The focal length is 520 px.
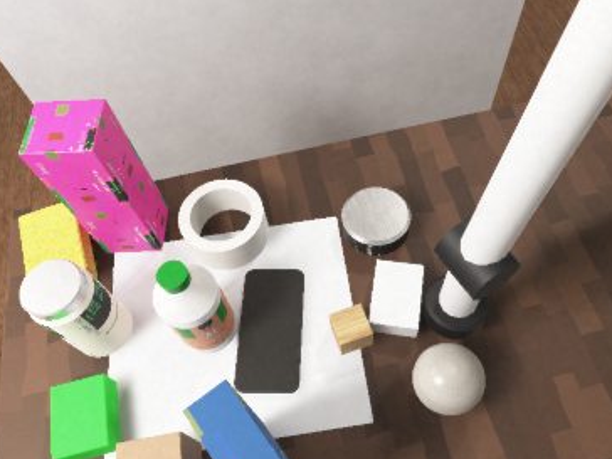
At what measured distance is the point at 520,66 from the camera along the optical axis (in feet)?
5.839

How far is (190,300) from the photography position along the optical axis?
0.508 meters

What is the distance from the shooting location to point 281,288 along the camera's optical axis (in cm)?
62.6

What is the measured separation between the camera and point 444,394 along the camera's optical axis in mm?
492

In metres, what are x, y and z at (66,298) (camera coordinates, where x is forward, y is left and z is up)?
(0.508, 0.230, -0.068)

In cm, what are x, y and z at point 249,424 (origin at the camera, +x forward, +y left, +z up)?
(38.9, 4.3, -14.9)

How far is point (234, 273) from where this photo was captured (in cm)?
65.2

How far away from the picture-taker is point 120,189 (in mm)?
563

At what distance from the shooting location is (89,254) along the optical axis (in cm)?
66.2

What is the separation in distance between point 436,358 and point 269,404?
0.189 meters

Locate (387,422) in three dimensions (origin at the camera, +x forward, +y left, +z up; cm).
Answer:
(54.4, -8.7, -20.8)

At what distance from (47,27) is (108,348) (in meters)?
0.508

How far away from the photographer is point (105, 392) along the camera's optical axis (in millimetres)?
553

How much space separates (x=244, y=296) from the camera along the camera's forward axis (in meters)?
0.625
